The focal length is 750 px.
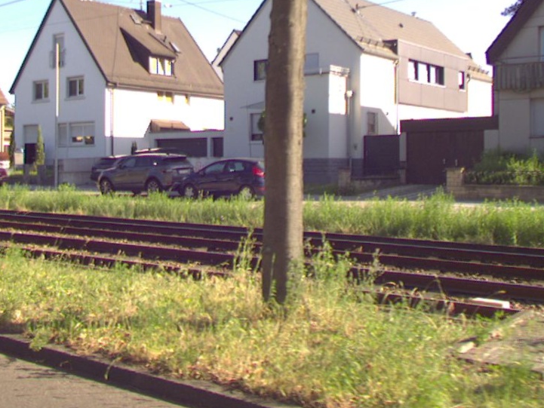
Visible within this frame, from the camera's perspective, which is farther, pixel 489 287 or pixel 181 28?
pixel 181 28

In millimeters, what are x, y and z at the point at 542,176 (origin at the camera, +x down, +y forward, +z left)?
(-903, 24536, -8361)

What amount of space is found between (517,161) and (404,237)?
15.5 m

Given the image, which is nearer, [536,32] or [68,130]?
[536,32]

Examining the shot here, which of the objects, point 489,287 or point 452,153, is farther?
point 452,153

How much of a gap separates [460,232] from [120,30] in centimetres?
3878

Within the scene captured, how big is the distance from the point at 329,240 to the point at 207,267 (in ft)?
12.7

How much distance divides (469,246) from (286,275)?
13.9 feet

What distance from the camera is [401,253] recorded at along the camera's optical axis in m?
13.7

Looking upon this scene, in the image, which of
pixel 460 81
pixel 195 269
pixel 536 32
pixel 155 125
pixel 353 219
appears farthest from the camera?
pixel 155 125

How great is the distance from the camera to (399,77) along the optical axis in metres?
36.5

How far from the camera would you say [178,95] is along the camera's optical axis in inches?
1885

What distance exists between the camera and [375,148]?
33742mm

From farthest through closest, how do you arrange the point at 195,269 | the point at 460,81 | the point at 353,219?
1. the point at 460,81
2. the point at 353,219
3. the point at 195,269

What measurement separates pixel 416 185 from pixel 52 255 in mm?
20936

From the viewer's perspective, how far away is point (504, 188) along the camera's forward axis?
81.7 feet

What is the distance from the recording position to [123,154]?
1761 inches

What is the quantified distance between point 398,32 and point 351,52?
8.97 meters

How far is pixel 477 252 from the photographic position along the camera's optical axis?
12.8m

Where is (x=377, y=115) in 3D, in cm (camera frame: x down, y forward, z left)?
(-397, 3516, -480)

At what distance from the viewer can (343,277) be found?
9.76 m

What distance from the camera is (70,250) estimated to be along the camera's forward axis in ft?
42.5

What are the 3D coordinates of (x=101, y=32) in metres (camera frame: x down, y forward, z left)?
(-10.61, 46.63, 10.90)
